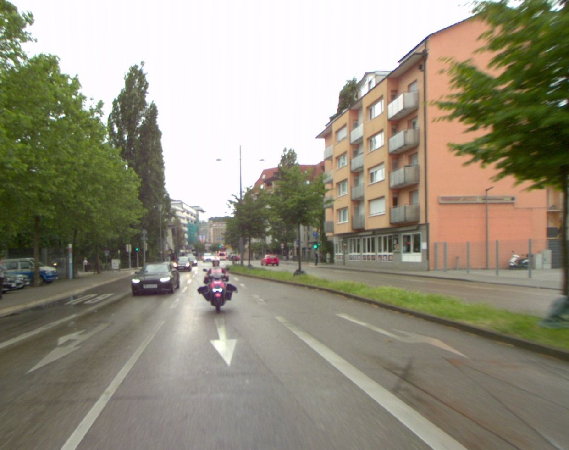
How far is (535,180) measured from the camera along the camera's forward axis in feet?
28.8

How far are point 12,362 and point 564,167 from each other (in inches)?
372

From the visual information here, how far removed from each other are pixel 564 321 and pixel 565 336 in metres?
0.37

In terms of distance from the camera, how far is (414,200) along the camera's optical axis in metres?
36.8

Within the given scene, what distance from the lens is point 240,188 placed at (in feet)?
130

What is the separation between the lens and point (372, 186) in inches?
1605

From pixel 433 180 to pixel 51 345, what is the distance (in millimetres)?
31202

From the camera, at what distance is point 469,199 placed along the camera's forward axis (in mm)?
34973

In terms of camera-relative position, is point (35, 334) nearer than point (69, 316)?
Yes

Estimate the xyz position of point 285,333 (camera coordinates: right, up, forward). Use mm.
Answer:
(-58, -2309, 8851)

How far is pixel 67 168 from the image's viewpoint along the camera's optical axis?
56.1 ft

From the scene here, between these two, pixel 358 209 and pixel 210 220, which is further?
pixel 210 220

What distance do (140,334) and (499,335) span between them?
7124 mm

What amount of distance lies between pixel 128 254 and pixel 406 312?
52.7m

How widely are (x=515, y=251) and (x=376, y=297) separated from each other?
2623cm

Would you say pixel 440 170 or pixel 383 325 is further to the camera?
pixel 440 170

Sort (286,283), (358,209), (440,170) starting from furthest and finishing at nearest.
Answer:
(358,209), (440,170), (286,283)

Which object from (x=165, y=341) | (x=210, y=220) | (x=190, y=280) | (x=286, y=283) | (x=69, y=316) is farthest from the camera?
(x=210, y=220)

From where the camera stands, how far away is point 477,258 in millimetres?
35066

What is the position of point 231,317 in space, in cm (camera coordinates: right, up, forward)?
(-152, -256, 1126)

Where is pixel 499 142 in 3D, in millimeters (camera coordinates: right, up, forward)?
(3413, 1308, 7986)

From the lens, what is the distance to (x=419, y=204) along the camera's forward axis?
116 ft

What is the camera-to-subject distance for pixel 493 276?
27.2 m
